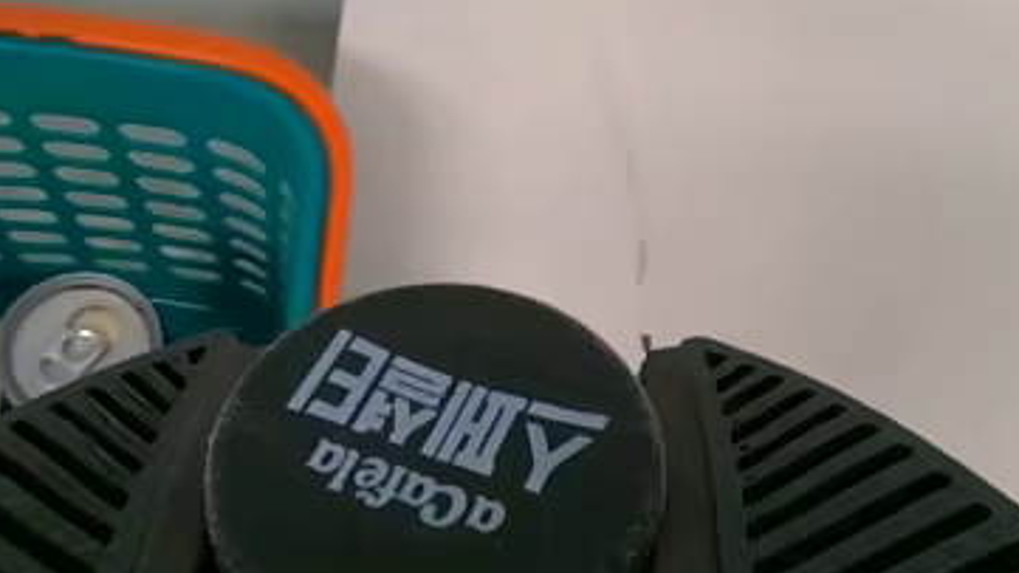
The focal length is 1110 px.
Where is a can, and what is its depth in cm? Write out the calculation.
Pixel: (74, 326)
Edges: (2, 354), (143, 297)
Apparent size = sqrt((143 - 2)^2 + (354 - 297)^2) = 152 px
Actual size ≈ 5.0 cm
Distance from the camera = focal length * actual size / apparent size = 1110 * 5.0 / 152 = 36.5 cm
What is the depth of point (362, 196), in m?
0.426
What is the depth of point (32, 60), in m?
0.398
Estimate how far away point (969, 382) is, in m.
0.427
